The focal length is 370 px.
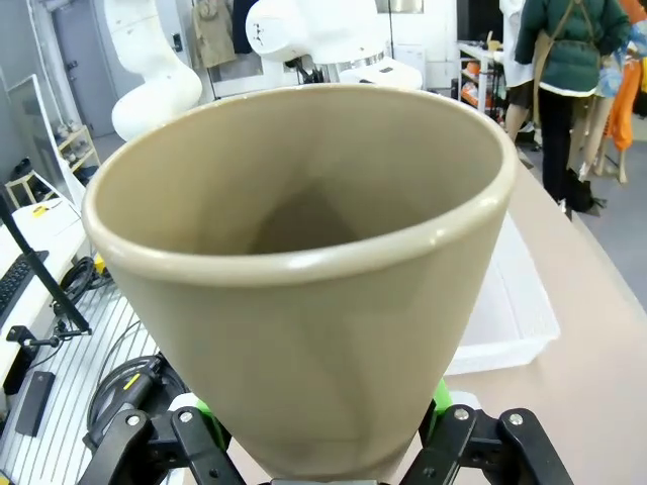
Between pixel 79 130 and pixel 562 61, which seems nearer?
pixel 562 61

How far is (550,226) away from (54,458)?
3.148 ft

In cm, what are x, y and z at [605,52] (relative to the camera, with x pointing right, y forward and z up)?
(139.8, 123.6, 101.4)

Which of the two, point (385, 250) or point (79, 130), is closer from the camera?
point (385, 250)

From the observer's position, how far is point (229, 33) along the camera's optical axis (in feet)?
10.336

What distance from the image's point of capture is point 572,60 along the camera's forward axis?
1.223m

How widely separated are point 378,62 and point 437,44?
3.615 m

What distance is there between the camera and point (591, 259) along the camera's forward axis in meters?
0.475

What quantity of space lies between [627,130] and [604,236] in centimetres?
88.9

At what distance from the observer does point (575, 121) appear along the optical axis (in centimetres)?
170.4

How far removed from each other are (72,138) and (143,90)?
2.598m

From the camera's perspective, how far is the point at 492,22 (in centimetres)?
301.3

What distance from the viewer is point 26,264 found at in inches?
29.30

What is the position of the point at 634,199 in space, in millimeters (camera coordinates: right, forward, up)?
(2158, 1889, 384)

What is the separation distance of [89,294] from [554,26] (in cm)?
201.2

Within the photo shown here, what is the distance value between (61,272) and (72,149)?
262.7cm

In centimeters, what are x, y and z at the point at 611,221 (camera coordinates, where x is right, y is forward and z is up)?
(174.8, 175.9, 20.0)

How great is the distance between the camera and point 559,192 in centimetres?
174.3

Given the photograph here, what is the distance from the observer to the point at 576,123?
5.595 feet

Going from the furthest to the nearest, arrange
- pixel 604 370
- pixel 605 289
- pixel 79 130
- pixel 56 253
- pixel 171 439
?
pixel 79 130 > pixel 56 253 > pixel 605 289 > pixel 604 370 > pixel 171 439

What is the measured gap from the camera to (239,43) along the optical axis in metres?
3.217

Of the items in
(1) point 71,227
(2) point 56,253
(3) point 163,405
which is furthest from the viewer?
(1) point 71,227

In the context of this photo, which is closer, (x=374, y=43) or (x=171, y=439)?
(x=171, y=439)
